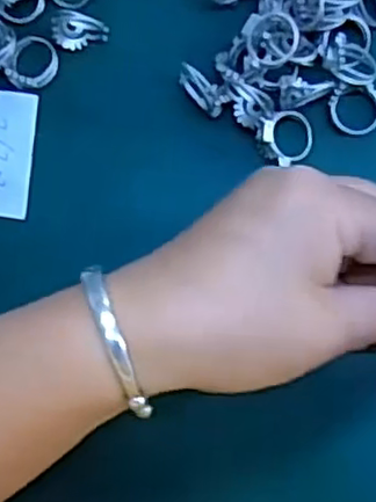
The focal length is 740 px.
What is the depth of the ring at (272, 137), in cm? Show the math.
Edge pixels: (284, 110), (284, 167)
True size ≈ 2.3 cm
Size in the image = 167 − 110 = 57 px
Depth = focal length × true size ÷ size in the image = 740 × 2.3 ÷ 57 = 29.9 cm
